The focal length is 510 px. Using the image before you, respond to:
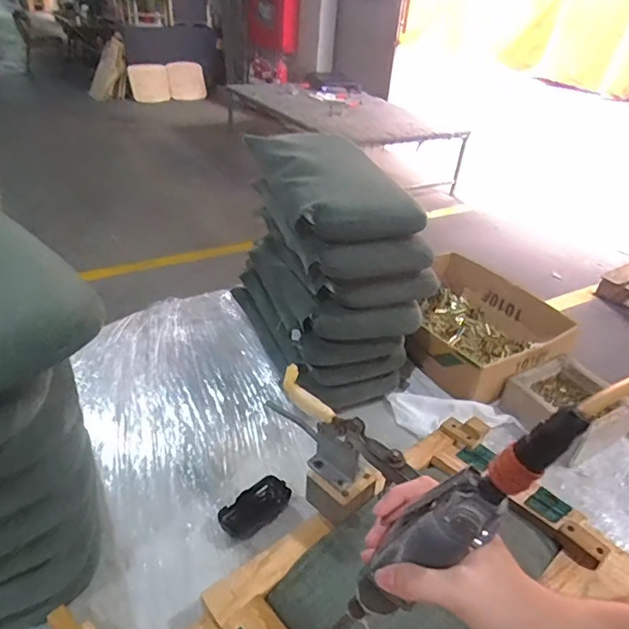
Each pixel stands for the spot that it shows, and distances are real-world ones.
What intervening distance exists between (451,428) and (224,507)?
14.75 inches

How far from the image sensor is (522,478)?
32.9 cm

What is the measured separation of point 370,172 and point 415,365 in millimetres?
389

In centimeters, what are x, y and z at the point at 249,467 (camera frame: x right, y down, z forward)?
(-10.3, 24.4, 81.4)

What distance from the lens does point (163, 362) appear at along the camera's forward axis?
102.4 cm

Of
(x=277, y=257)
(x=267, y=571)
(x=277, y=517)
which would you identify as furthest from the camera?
(x=277, y=257)

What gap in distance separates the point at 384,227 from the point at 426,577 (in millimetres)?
520

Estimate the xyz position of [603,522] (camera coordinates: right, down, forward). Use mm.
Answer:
(425, 306, 751)

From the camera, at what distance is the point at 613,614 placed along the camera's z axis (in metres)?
0.37

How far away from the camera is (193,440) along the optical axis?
85.0 cm

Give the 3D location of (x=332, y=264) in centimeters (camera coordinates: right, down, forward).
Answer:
(2.6, -7.5, 75.5)

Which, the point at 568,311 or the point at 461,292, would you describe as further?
the point at 568,311

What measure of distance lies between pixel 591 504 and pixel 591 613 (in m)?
0.47

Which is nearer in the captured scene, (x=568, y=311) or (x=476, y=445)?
(x=476, y=445)

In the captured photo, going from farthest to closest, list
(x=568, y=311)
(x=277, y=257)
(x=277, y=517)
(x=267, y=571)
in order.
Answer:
(x=568, y=311)
(x=277, y=257)
(x=277, y=517)
(x=267, y=571)

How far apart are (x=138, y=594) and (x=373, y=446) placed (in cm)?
35.1

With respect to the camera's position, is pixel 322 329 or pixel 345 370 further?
pixel 345 370

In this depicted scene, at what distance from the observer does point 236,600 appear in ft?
1.95

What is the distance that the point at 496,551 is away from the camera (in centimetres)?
38.9

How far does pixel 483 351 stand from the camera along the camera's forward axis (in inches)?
42.68

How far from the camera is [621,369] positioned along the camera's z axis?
7.547 ft

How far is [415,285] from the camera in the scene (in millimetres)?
838

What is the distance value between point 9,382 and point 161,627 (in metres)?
0.41
